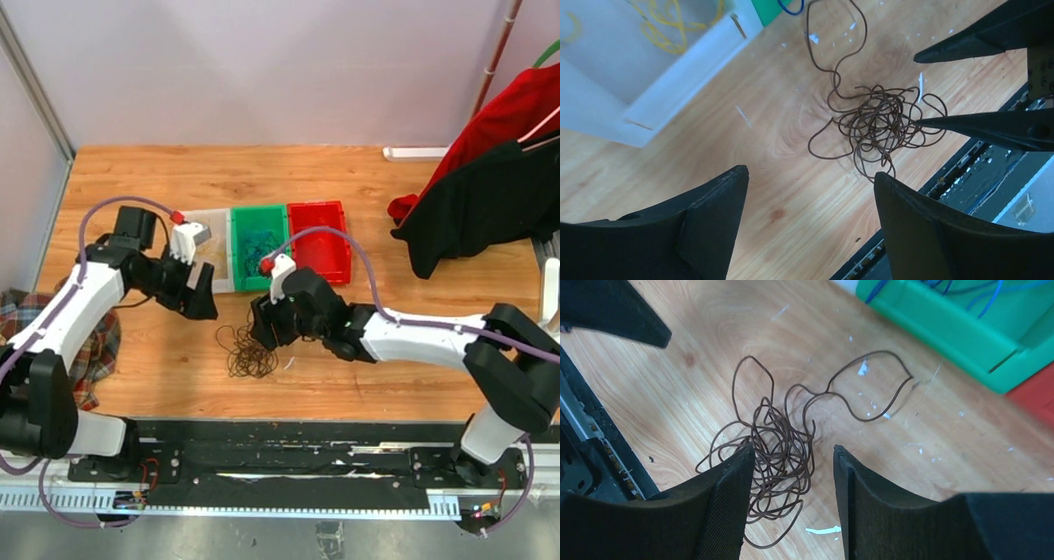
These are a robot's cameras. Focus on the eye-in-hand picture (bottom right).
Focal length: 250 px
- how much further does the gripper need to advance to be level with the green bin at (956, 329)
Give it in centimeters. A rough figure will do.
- Approximately 6 centimeters
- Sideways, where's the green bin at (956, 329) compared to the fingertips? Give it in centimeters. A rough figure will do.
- Right 10 centimeters
